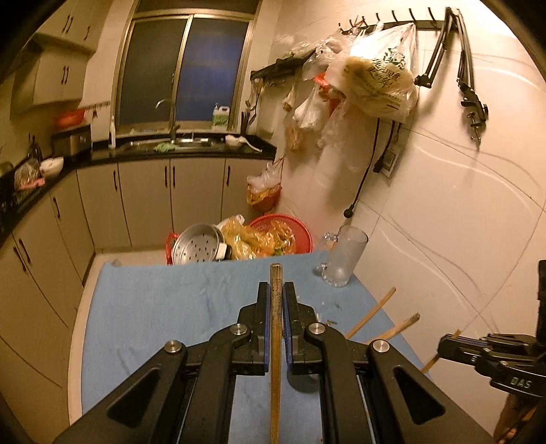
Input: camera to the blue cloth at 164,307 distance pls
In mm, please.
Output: That's 376 millimetres.
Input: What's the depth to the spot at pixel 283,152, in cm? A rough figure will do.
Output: Roughly 125 centimetres from the viewpoint.
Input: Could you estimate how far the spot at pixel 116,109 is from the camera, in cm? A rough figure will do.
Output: It's about 119 centimetres away.
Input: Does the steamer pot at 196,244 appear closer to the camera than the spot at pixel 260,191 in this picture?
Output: yes
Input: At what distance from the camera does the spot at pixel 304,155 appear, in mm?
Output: The camera is 1024 millimetres from the spot at pixel 304,155.
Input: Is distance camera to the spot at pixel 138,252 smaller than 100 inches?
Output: yes
